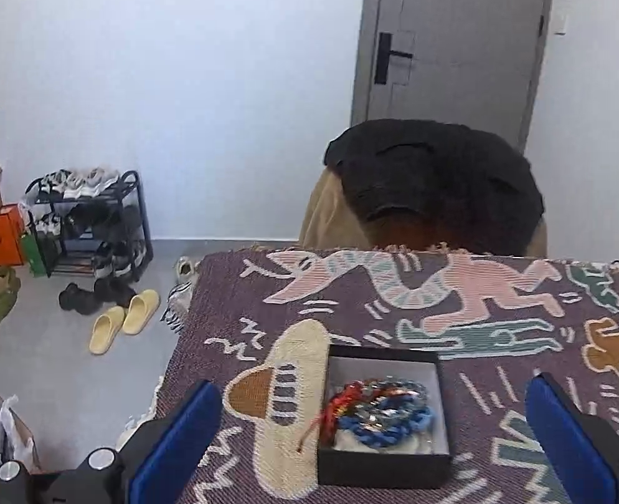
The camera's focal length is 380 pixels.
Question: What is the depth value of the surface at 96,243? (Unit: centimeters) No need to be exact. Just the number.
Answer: 180

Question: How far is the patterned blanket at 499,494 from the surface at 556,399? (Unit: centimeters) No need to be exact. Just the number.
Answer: 25

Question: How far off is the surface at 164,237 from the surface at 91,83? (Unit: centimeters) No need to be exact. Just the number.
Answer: 91

